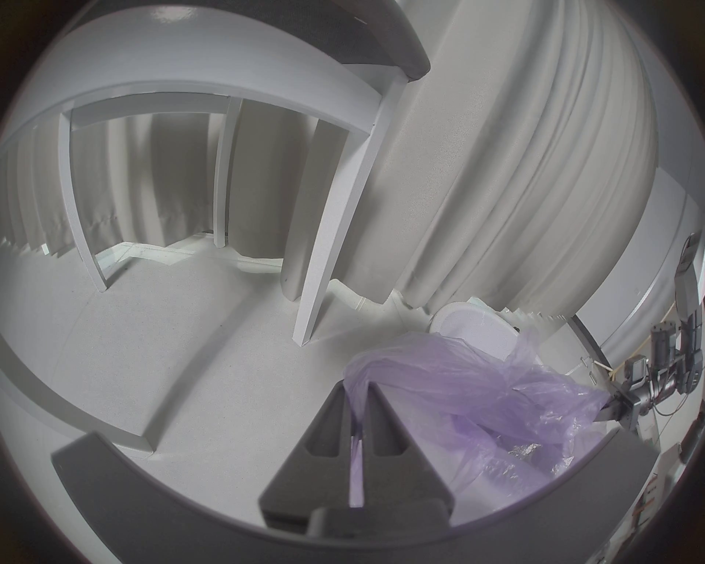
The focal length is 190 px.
what is distance of point (202, 210) to the camera
Approximately 0.420 m.

Could you estimate how far point (523, 293) is from the camera?
Looks like 0.709 m.

Estimate depth: point (386, 230).
0.402 m.

how far away is point (290, 151) from the camera in this shot
Around 0.318 m.

Point (266, 209) — depth?
Close to 0.383 m.

